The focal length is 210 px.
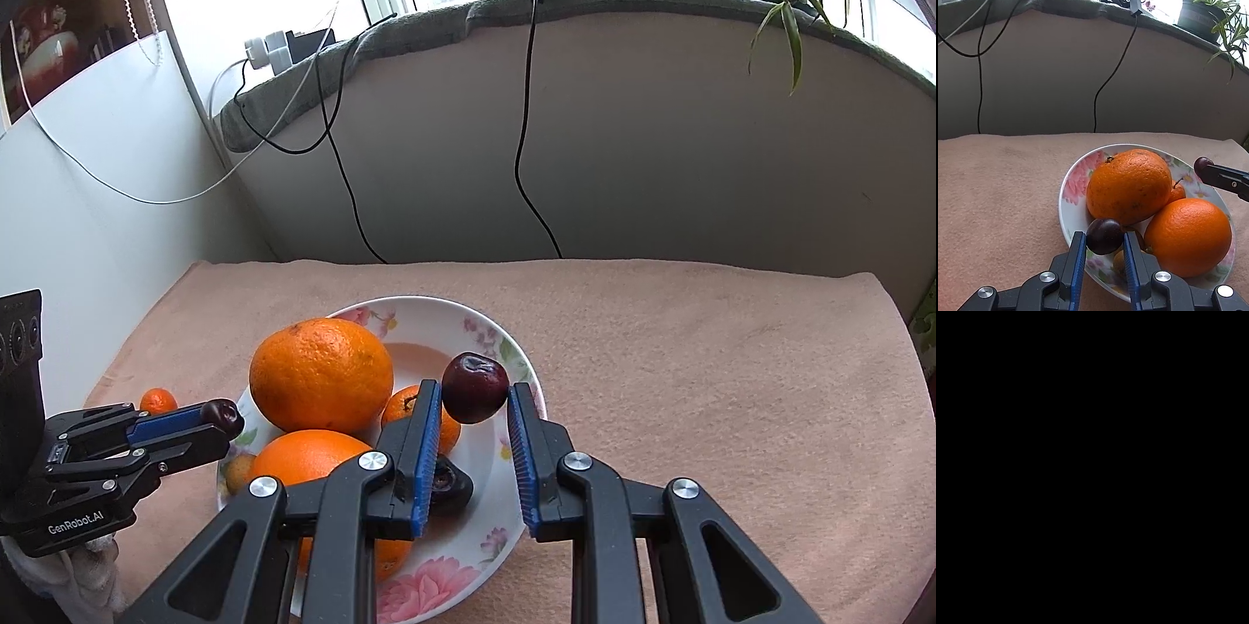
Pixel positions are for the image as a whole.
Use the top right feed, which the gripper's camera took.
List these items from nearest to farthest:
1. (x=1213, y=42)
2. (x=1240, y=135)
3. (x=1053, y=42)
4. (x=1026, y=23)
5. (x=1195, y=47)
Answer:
(x=1026, y=23) < (x=1053, y=42) < (x=1195, y=47) < (x=1213, y=42) < (x=1240, y=135)

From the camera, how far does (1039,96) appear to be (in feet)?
1.219

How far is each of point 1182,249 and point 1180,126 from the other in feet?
1.585

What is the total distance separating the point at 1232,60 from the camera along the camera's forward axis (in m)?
0.305

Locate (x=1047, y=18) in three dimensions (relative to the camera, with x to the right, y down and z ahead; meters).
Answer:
(-0.079, -0.235, 0.286)

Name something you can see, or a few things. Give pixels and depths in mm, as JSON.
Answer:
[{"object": "heaped oranges", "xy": [1129, 191], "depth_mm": 138}]

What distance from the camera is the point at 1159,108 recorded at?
1.565 feet

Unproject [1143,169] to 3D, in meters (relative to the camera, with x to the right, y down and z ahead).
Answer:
(0.036, 0.010, 0.143)

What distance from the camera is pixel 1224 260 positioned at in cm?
14.1

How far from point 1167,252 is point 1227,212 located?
0.112 meters

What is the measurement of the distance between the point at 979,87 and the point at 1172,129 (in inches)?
18.79

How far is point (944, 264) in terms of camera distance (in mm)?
118

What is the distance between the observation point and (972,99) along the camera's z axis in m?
0.328

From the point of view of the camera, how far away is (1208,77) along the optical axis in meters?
0.454

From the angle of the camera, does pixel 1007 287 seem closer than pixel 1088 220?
Yes

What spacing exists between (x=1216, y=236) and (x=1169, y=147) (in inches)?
8.11

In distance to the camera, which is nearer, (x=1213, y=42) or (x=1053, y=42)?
(x=1053, y=42)

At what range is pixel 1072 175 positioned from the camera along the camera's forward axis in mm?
183
